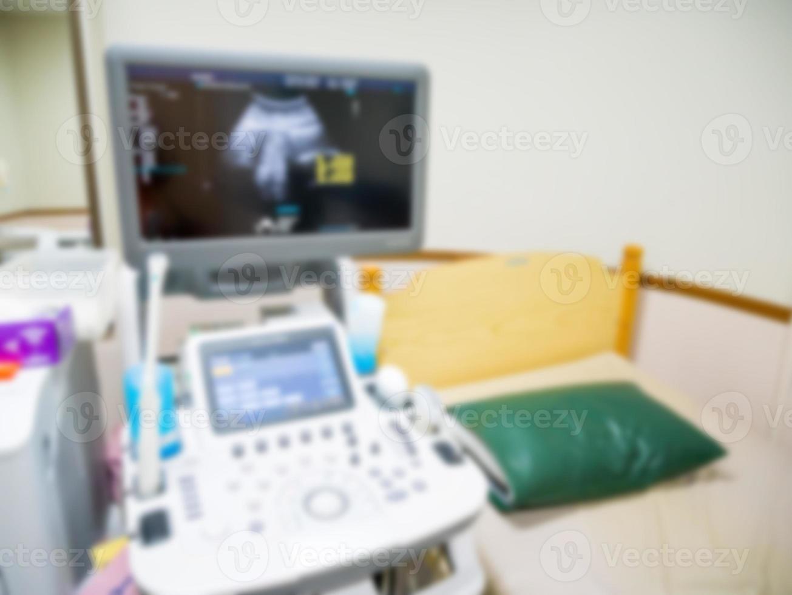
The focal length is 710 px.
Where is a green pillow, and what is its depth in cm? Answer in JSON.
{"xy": [579, 442], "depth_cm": 127.2}
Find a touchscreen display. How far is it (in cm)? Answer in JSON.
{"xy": [274, 379], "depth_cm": 111.2}
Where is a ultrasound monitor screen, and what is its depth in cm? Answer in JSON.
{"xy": [264, 153], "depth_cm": 116.9}
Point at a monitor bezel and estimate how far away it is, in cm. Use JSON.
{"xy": [253, 243], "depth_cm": 118.0}
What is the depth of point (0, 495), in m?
0.978
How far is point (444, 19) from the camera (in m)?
1.683
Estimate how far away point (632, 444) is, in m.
1.295
